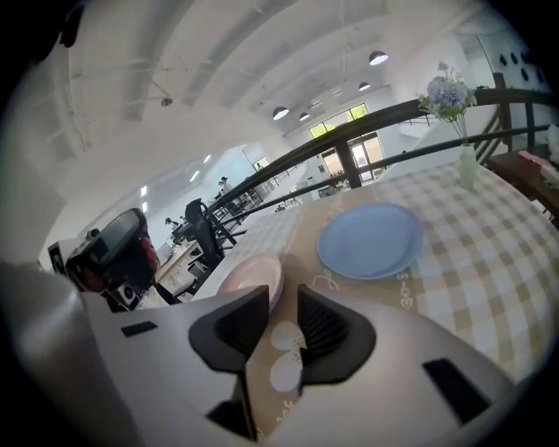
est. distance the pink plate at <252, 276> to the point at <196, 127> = 421.1 cm
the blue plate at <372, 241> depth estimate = 28.4 cm
